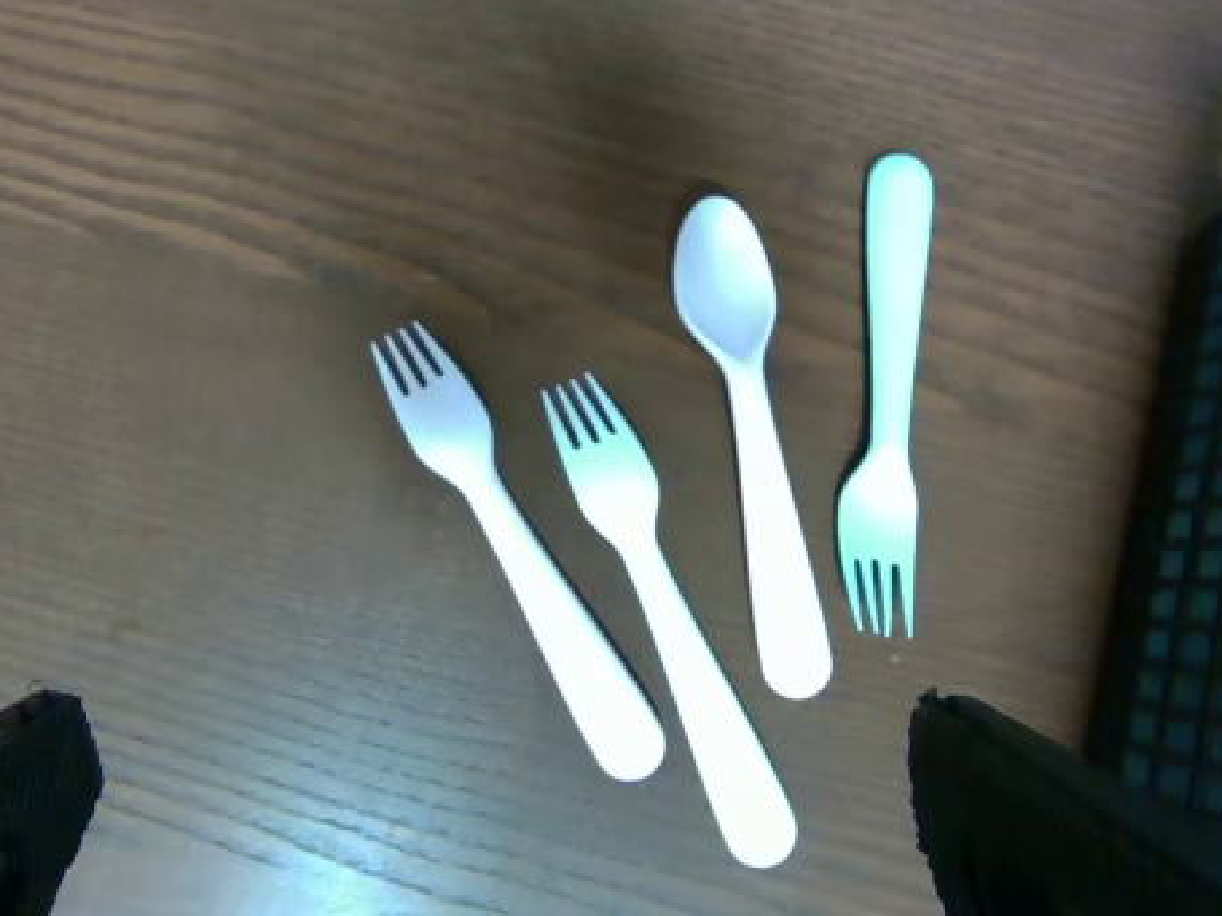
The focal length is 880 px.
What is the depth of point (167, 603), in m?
0.27
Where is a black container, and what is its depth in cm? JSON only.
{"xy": [1217, 726], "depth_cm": 22.6}
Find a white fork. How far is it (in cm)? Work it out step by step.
Pixel: (876, 498)
Edge pixels: (873, 632), (895, 154)
Size in the image = √((895 − 873)² + (632 − 154)²) = 479 px
True size ≈ 16.0 cm
Distance from the camera = focal length × true size / size in the image = 880 × 16.0 / 479 = 29.4 cm
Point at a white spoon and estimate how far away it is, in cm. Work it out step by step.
Pixel: (729, 296)
Edge pixels: (704, 200), (814, 693)
Size in the image = √((814 − 704)² + (693 − 200)²) = 505 px
True size ≈ 16.2 cm
Distance from the camera = focal length × true size / size in the image = 880 × 16.2 / 505 = 28.2 cm
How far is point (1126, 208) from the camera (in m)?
0.30
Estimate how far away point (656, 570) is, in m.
0.28
